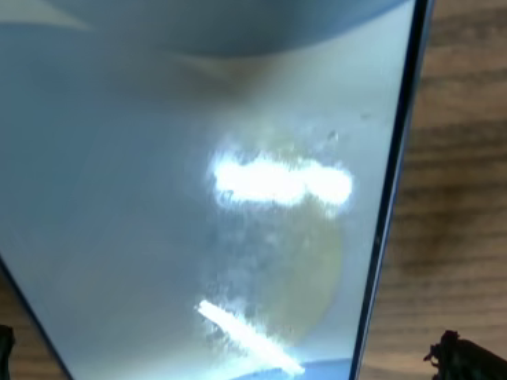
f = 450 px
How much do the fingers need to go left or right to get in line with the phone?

9 millimetres left

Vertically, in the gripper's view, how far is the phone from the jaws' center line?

58 millimetres up

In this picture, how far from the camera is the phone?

About 62 millimetres

